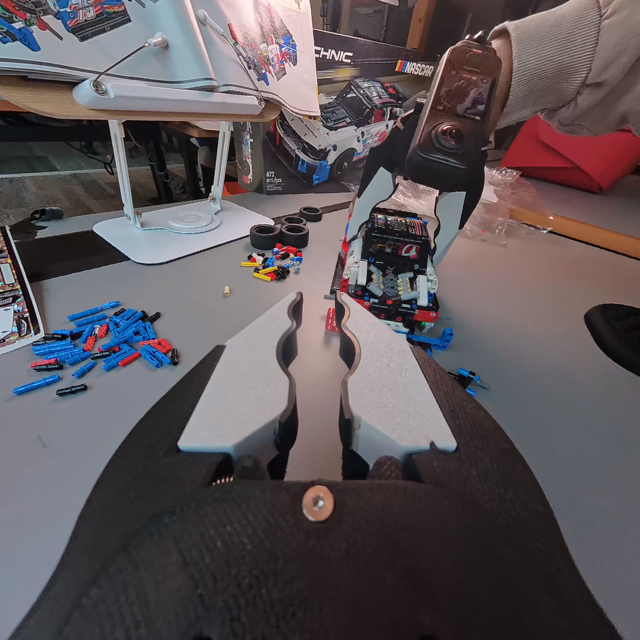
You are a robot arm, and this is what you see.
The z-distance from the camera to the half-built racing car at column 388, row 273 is 29.4 cm.
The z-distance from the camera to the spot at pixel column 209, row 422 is 6.9 cm.
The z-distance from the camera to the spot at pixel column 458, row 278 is 38.0 cm.
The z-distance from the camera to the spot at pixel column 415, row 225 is 32.1 cm.
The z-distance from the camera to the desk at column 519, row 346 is 27.9 cm.
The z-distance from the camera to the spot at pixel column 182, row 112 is 30.1 cm.
